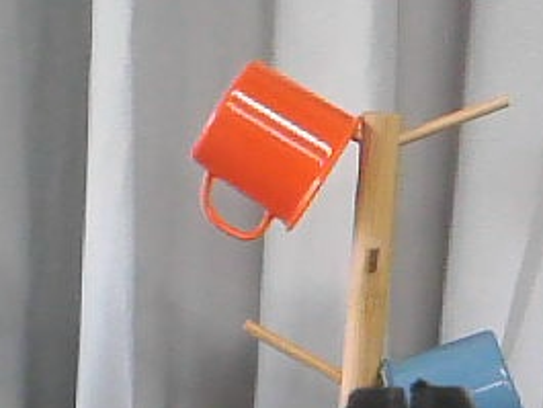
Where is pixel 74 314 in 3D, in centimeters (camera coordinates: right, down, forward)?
(-14.9, 8.5, 80.4)

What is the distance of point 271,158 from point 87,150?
11.15 inches

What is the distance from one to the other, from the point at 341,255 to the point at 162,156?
0.473 ft

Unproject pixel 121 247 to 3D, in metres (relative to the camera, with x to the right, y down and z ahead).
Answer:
(-0.106, 0.031, 0.742)

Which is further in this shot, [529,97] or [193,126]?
[193,126]

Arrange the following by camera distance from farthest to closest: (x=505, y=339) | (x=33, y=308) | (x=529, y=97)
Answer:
(x=33, y=308) → (x=505, y=339) → (x=529, y=97)

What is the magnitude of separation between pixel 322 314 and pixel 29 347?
0.24 m

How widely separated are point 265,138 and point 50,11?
30.0 cm

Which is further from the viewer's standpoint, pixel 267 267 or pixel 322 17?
pixel 267 267

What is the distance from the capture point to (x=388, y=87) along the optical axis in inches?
26.28

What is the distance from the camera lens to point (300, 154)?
0.52 metres

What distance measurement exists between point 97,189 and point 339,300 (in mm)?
189

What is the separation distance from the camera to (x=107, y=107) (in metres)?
0.72

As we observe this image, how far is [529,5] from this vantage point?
0.64 meters

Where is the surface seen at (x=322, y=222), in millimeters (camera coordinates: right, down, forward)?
(36, 13, 710)

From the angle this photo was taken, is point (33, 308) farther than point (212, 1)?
Yes

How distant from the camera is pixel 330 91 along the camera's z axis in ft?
2.24

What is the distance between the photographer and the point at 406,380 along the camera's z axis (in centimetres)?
55.5

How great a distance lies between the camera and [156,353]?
0.78 metres

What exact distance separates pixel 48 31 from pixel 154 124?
113mm

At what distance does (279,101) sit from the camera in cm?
53.1

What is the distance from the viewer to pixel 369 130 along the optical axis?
1.770 ft

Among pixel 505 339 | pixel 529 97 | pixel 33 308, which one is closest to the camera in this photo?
pixel 529 97
